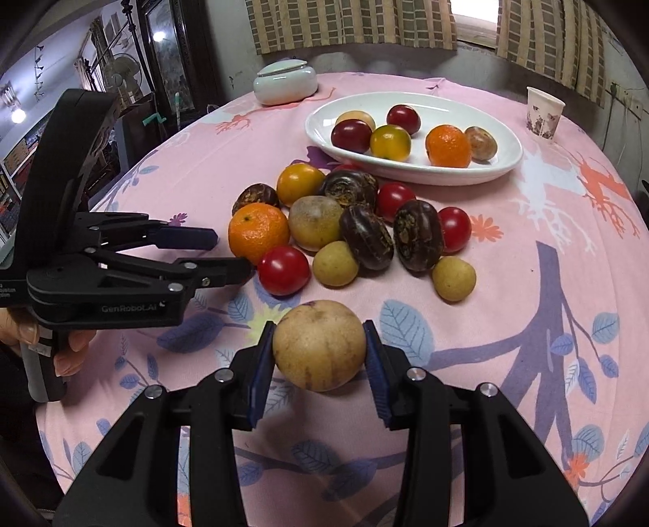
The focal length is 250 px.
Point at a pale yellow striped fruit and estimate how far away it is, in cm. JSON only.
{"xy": [319, 345], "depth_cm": 9.2}
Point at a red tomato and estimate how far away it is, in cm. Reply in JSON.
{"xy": [283, 269], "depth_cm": 14.6}
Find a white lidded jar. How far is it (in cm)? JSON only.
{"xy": [284, 82], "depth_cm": 39.3}
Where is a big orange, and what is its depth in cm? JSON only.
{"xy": [257, 231], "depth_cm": 15.9}
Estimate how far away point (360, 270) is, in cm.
16.2
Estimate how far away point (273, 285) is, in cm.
14.7
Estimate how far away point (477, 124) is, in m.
0.251
